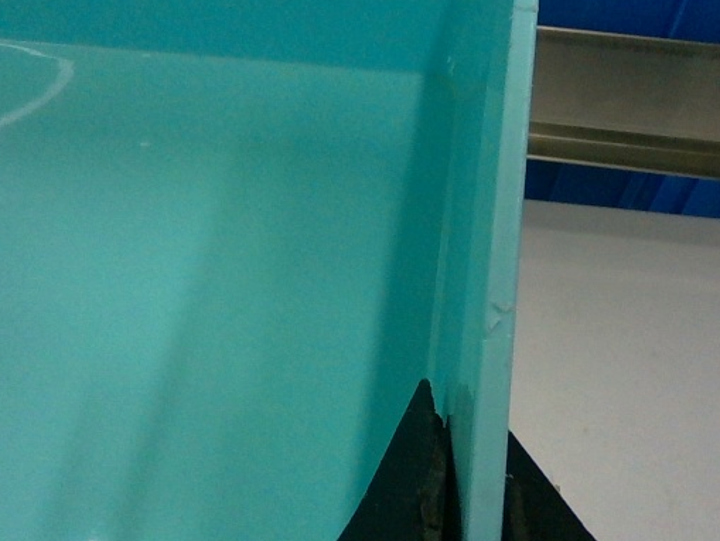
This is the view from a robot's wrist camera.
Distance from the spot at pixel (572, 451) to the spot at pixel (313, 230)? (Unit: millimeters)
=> 270 mm
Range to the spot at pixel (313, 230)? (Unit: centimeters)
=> 18.7 cm
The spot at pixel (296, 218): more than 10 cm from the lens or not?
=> Yes
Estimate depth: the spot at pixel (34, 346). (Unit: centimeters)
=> 18.1 cm
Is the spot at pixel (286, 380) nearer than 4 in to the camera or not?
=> No
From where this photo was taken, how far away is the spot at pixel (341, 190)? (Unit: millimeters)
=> 191 mm
